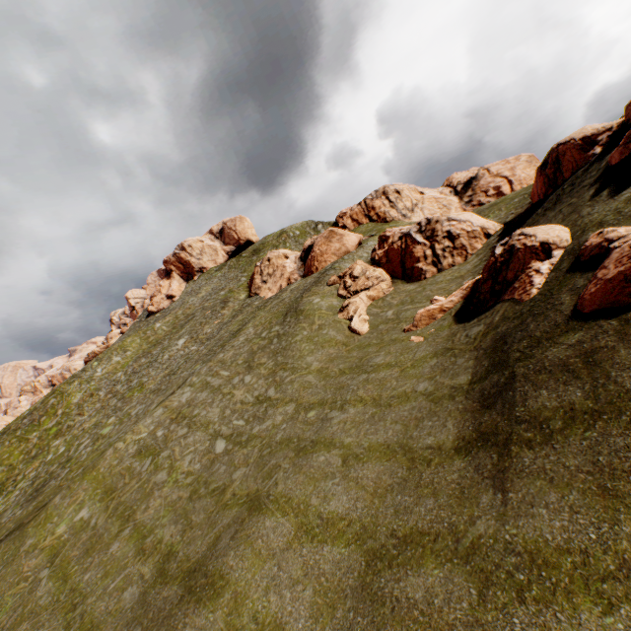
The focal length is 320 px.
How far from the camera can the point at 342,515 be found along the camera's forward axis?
10312 millimetres

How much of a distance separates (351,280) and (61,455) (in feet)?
125

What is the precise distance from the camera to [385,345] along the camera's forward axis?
21094 mm

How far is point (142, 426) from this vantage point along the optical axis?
26.0 m

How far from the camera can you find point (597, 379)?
7930 millimetres

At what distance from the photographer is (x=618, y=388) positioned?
739cm

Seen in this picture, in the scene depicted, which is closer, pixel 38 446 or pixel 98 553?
pixel 98 553

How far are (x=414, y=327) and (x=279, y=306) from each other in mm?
20122

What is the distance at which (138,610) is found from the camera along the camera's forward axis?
37.2 feet

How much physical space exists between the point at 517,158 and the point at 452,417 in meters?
62.1

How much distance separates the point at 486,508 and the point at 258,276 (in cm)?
4990

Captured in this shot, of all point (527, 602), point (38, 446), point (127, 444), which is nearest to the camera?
point (527, 602)

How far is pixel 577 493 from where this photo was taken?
257 inches

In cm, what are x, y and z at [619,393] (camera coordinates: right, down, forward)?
(704, 181, 730)

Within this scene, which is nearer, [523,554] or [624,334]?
[523,554]

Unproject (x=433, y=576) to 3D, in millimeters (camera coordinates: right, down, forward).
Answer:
(2643, 5851, 7078)

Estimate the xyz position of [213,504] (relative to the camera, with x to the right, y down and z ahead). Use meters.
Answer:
(-4.85, 8.98, 15.00)

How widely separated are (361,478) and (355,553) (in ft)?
8.57

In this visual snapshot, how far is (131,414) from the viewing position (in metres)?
34.7

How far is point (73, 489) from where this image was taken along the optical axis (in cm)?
2192

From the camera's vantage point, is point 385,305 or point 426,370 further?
point 385,305

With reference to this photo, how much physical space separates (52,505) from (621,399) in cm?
3055

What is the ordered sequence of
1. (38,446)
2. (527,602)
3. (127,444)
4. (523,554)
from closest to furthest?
(527,602) → (523,554) → (127,444) → (38,446)
